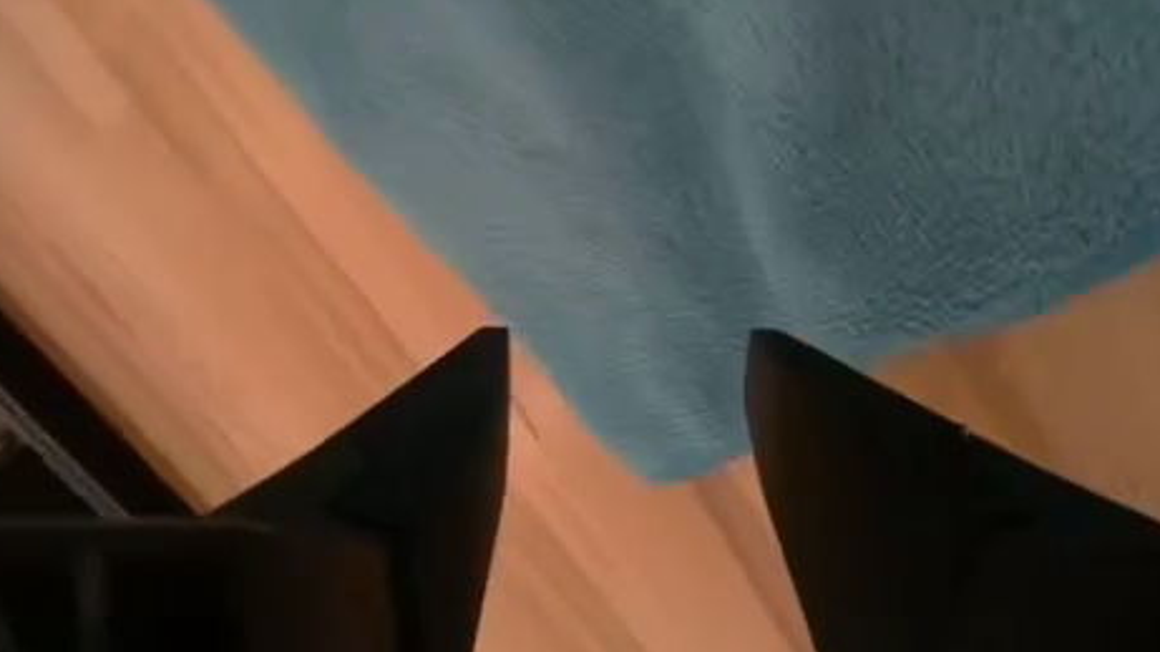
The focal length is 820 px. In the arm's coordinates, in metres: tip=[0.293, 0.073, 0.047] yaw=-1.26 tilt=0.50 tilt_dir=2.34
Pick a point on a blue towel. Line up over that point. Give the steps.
Blue towel: at (808, 51)
Spot straight below the gripper: (766, 179)
Gap right in the picture: about 0.004 m
Gap up in the picture: about 0.026 m
Picture right, in the arm's axes = (cos(yaw), sin(yaw)) = (cos(-1.26), sin(-1.26)) = (0.306, -0.952)
Picture up, in the arm's axes = (-sin(yaw), cos(yaw)) = (0.952, 0.306)
Move = gap right * picture right + gap up * picture up = 0.004 * (0.306, -0.952) + 0.026 * (0.952, 0.306) = (0.026, 0.004) m
Goal = tip + move = (0.293, 0.073) + (0.026, 0.004) = (0.319, 0.077) m
Distance to move = sqrt(0.026^2 + 0.004^2) = 0.026 m
Already lined up (within 0.02 m)? 0.026 >= 0.02, so no
